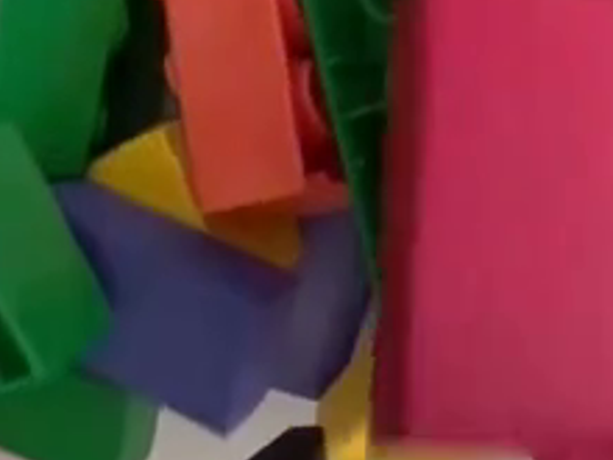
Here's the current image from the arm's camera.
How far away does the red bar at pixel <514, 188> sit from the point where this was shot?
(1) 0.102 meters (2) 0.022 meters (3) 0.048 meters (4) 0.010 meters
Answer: (1)
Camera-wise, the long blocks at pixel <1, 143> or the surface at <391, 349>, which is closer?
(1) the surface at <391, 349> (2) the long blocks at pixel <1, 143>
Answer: (1)
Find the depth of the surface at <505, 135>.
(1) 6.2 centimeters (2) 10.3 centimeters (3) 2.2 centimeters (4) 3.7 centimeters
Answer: (2)
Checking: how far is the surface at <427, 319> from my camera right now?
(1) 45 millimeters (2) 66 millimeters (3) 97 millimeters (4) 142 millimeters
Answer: (3)
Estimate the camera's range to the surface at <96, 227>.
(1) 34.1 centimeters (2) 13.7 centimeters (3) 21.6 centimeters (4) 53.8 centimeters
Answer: (2)
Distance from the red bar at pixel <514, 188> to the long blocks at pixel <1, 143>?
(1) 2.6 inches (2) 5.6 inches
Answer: (1)
